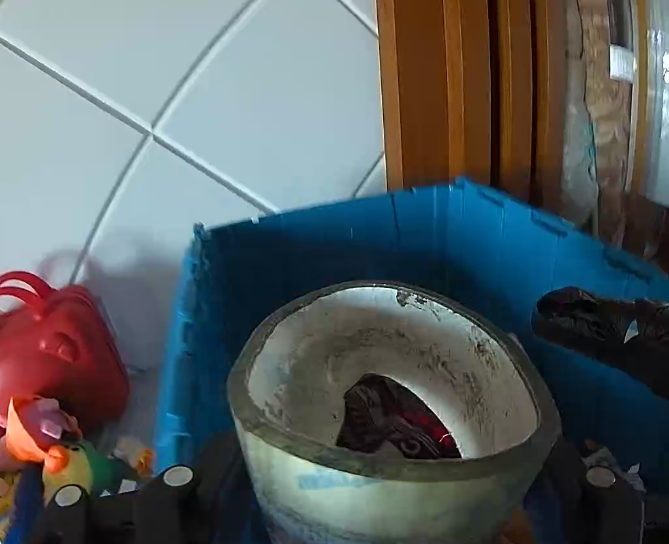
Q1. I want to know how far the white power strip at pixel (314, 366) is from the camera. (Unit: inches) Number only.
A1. not in frame

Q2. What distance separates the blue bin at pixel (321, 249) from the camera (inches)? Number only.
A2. 22.4

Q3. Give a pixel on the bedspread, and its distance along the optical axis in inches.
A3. not in the image

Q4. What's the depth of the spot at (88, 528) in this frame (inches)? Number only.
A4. 2.5

